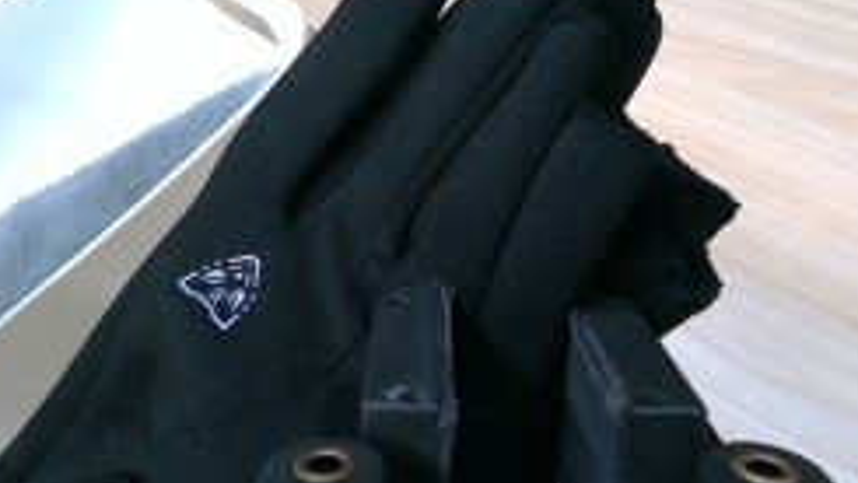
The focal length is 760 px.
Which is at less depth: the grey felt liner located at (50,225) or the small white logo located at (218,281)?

The small white logo.

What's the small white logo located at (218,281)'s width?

About 1.1 cm.

